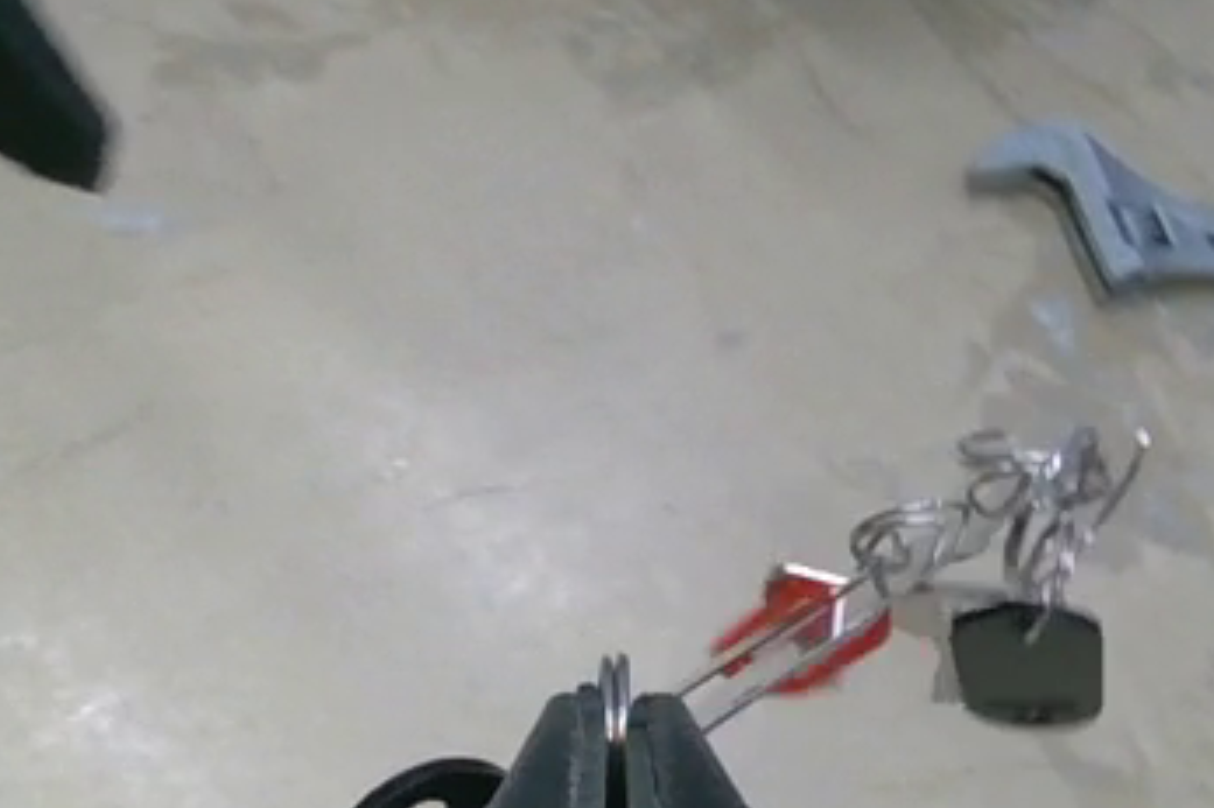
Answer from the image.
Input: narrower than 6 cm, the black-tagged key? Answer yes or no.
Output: Yes
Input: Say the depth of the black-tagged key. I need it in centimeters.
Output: 43.0 cm
